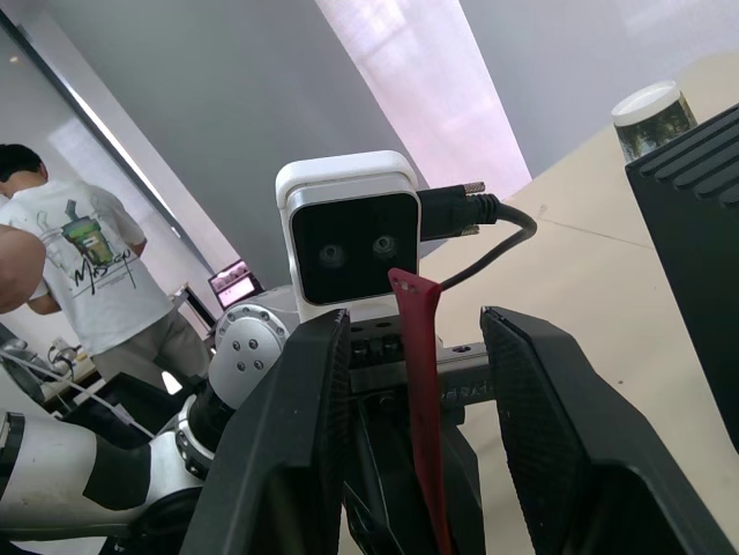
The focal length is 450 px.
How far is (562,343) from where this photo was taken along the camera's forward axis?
0.243 ft

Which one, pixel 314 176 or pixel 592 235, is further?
pixel 592 235

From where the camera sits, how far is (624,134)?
17.29 inches

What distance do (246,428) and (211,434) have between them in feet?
0.813

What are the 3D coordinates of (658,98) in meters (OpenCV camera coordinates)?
(0.263, -0.158, 0.409)

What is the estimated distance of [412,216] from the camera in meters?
0.149

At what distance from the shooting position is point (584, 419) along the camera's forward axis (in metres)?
0.061

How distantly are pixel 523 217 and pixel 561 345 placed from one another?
0.111 meters

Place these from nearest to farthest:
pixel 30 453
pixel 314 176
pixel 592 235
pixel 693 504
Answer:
pixel 693 504 → pixel 314 176 → pixel 30 453 → pixel 592 235

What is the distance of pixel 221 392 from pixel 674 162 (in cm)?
24.4

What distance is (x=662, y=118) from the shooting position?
0.412 meters

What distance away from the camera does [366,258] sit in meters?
0.152

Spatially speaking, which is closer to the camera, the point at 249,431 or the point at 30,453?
the point at 249,431

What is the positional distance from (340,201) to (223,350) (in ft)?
0.494

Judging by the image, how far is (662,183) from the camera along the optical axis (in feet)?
0.515

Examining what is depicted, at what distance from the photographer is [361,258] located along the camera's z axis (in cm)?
15.1

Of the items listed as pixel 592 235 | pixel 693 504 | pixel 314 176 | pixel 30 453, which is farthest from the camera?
pixel 592 235

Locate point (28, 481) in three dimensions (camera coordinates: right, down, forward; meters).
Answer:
(-0.184, 0.112, 0.243)

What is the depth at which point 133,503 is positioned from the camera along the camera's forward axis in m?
0.285

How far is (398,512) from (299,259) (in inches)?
3.17

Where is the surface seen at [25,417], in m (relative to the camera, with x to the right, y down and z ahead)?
(-0.203, 0.085, 0.266)

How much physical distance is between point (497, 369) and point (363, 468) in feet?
0.162

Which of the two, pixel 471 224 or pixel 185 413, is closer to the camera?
pixel 471 224
